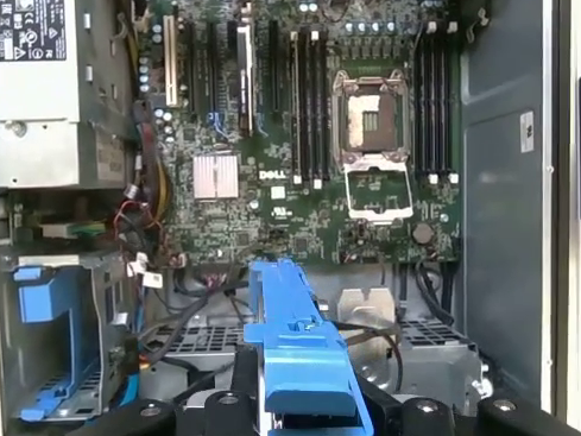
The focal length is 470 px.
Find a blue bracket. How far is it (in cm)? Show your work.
Position in the image: (309, 379)
Endpoints: (265, 384), (351, 369)
Span in pixels = sqrt((351 - 265)^2 + (384 - 369)^2) = 87 px
Physical span: about 2.1 cm
Distance from the camera = focal length * physical span / span in pixels = 470 * 2.1 / 87 = 11.3 cm
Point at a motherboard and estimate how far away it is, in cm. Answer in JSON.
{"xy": [302, 92], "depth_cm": 47.5}
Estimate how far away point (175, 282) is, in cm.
49.1
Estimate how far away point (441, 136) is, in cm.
47.9
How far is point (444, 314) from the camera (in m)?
0.504
